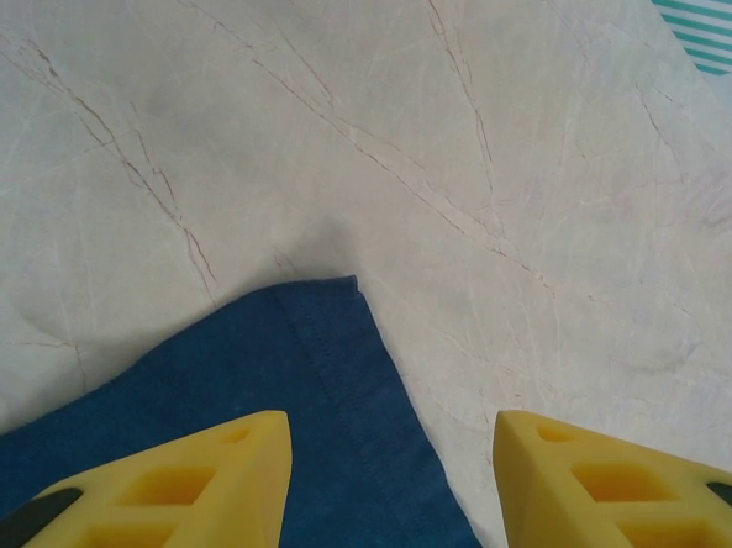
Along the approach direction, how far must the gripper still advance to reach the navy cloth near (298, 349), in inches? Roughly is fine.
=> About 2 in along the axis.
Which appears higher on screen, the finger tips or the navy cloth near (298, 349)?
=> The navy cloth near (298, 349) is higher in the image.
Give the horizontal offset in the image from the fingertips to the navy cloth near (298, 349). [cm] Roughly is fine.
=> Maybe 3 cm left.
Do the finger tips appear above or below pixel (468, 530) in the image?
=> In the image, the finger tips are above pixel (468, 530).
